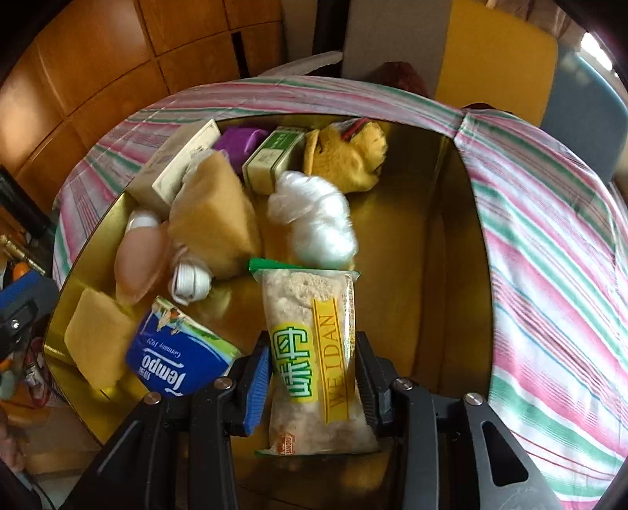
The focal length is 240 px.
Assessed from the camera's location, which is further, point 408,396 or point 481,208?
point 481,208

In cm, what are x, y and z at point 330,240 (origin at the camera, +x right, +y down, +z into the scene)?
(1.0, -1.9, 13.4)

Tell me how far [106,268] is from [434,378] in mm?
278

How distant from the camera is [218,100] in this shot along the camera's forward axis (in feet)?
1.251

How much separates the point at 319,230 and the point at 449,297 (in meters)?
0.093

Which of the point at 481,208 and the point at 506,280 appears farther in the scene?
the point at 481,208

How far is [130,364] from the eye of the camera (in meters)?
0.116

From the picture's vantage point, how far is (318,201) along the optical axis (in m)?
0.140

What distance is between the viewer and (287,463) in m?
0.108

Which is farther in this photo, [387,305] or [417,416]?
[387,305]

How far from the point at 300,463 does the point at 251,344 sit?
0.269 ft

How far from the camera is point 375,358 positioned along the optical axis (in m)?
0.100

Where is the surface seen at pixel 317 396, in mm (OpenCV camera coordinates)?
(2, 55, 99)

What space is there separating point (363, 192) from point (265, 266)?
4.64 inches

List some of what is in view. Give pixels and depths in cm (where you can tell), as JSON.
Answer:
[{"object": "gold tray", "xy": [392, 235], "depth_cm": 17.6}, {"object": "clear snack packet", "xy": [314, 345]}, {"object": "blue tissue pack", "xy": [177, 354], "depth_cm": 11.4}, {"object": "white bag ball", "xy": [318, 220], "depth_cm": 13.5}]

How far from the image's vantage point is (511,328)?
13.2cm

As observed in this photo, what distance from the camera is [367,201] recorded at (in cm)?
19.4

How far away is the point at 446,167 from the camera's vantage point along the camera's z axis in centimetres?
16.8
